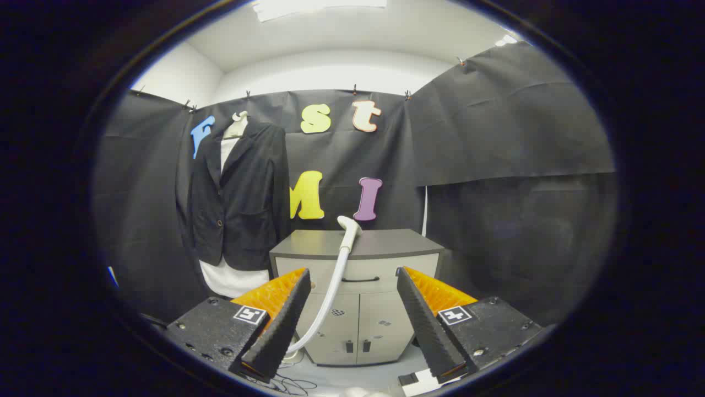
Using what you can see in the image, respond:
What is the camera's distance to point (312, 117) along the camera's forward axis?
1000 mm

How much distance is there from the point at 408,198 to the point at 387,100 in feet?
2.656

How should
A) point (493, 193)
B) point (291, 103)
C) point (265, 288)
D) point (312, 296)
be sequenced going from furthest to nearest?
point (291, 103) > point (493, 193) > point (312, 296) > point (265, 288)

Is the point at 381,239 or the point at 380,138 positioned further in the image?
the point at 380,138

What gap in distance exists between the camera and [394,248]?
0.518 metres

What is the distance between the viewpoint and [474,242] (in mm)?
685

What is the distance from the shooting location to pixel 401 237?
650 mm

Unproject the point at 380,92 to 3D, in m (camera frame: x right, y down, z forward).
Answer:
(0.164, -0.890, 1.043)

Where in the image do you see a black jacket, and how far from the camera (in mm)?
(237, 193), 503 mm

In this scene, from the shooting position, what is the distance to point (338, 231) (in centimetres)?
75.4

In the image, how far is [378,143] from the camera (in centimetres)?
107.1

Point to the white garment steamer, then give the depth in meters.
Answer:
[349,227], 0.592 meters

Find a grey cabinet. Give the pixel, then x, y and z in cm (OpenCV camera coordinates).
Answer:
(363, 309), at (2.0, 39.5, 46.2)

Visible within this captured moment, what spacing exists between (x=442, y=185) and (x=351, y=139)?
0.623 metres

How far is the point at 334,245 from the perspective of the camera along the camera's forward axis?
1.865 ft

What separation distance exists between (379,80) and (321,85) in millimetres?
438

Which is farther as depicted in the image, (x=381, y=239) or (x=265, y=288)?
(x=381, y=239)

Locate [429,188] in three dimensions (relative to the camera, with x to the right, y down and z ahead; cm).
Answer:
(44.6, -8.7, 103.2)

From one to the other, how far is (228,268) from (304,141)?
0.889 metres

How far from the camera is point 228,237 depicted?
0.479 m
